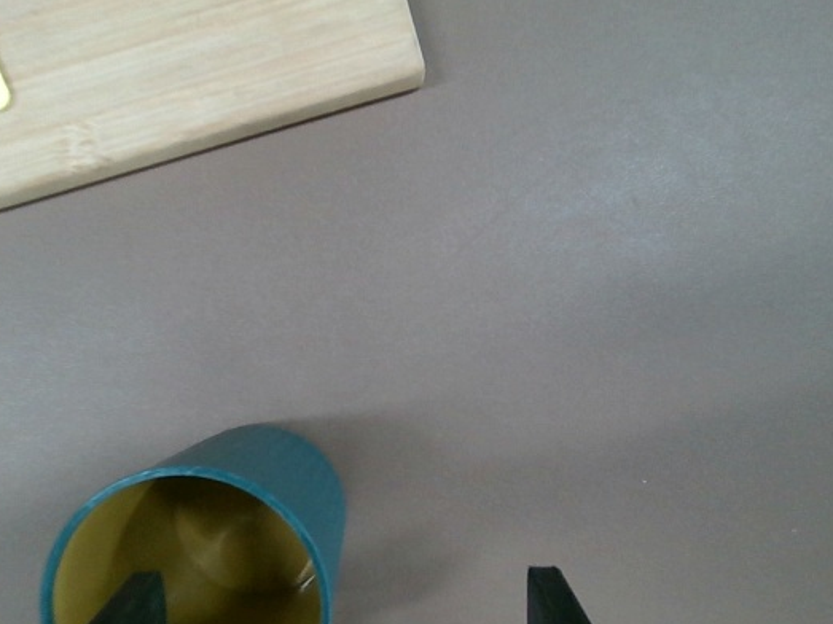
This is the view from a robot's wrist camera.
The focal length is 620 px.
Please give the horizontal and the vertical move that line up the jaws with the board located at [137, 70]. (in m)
Left by 0.087 meters, up by 0.162 meters.
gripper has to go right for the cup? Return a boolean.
False
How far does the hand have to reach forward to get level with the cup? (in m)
0.099 meters.
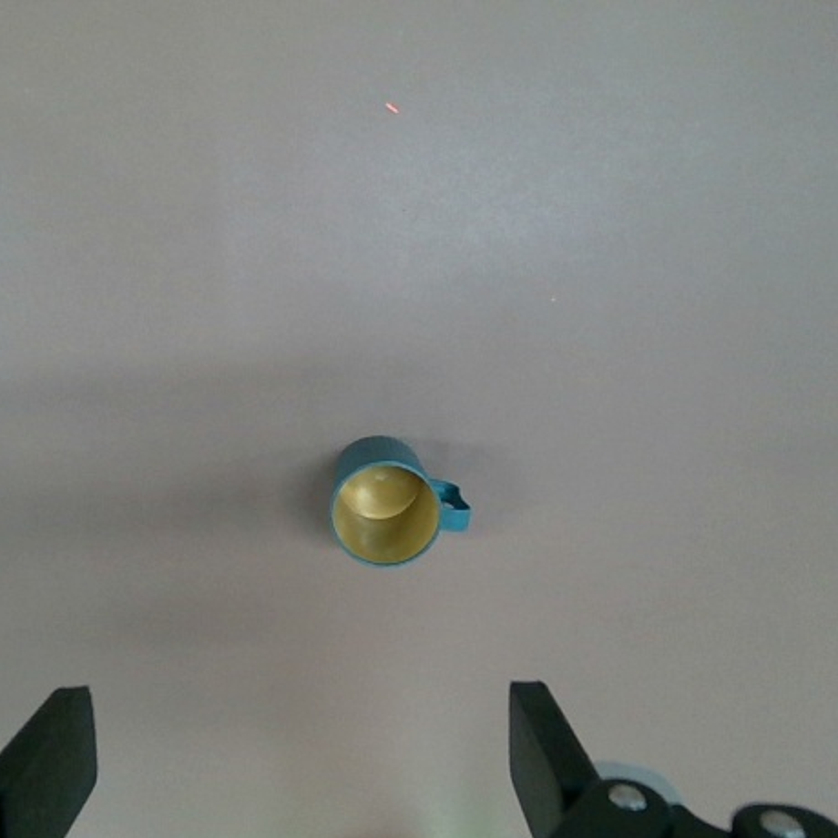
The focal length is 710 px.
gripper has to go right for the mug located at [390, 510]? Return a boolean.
True
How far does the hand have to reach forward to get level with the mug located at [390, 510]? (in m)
0.428 meters.
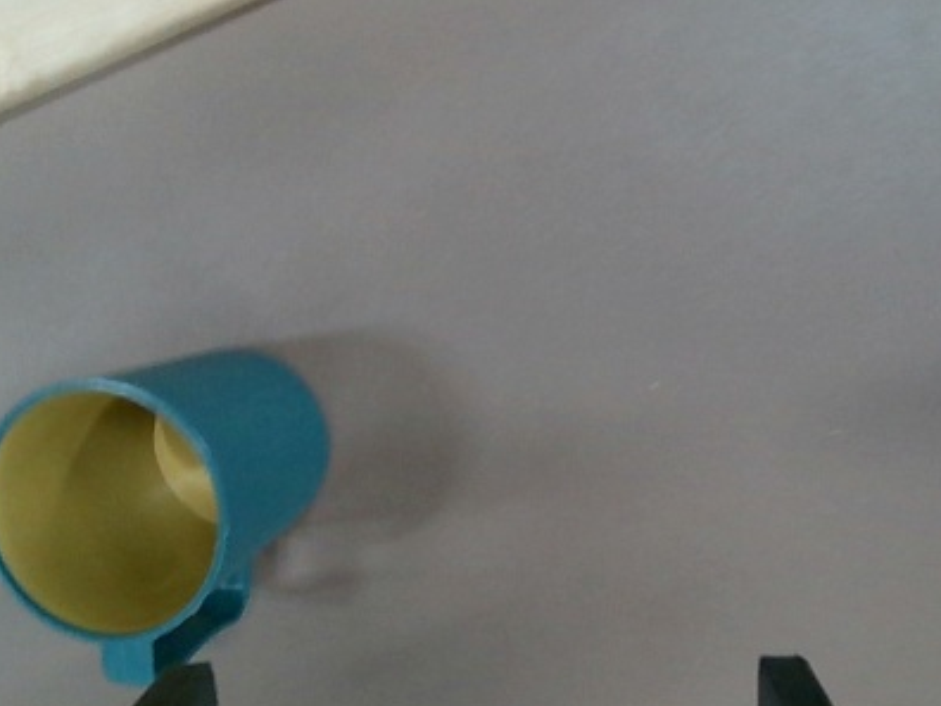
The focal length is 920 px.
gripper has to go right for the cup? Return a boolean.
False
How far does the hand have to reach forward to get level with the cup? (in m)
0.191 meters.
